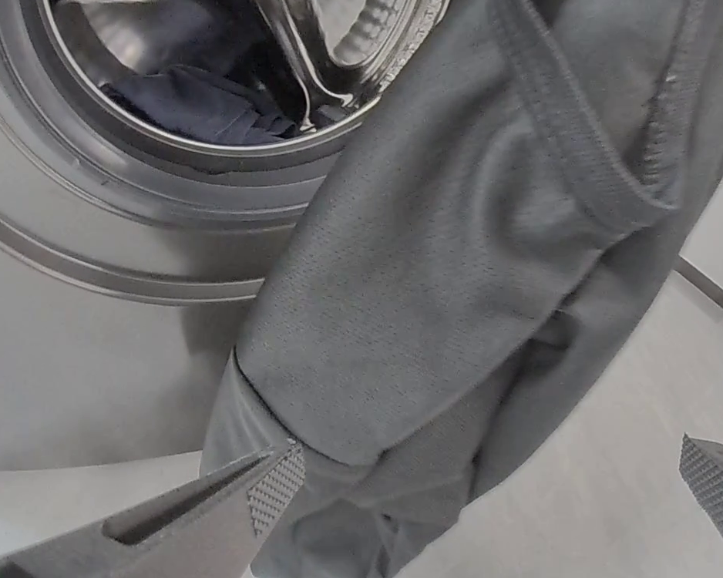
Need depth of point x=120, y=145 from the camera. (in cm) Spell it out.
Twenty-three centimetres
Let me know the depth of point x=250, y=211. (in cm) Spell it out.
Twenty-seven centimetres
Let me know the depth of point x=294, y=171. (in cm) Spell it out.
Thirty centimetres
